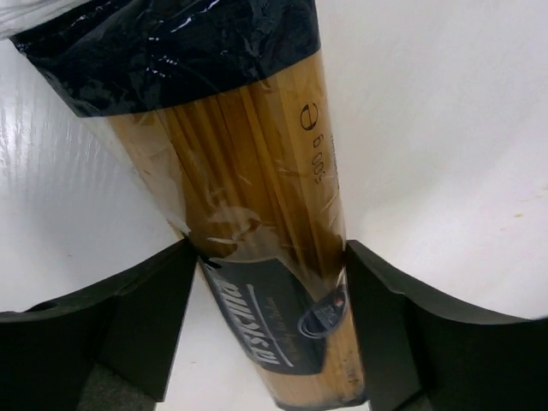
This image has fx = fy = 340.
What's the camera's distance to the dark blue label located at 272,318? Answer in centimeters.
Approx. 14.0 centimetres.

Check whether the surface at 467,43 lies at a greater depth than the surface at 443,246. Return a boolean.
False

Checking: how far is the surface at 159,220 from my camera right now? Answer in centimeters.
Approx. 14.5 centimetres.

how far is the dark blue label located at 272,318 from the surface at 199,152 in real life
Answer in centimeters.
Approx. 7.9 centimetres.

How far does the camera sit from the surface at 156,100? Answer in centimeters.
Approx. 8.6 centimetres.

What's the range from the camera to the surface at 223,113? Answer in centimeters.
Approx. 8.9 centimetres.

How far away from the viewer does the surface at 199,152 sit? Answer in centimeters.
Approx. 9.5 centimetres.

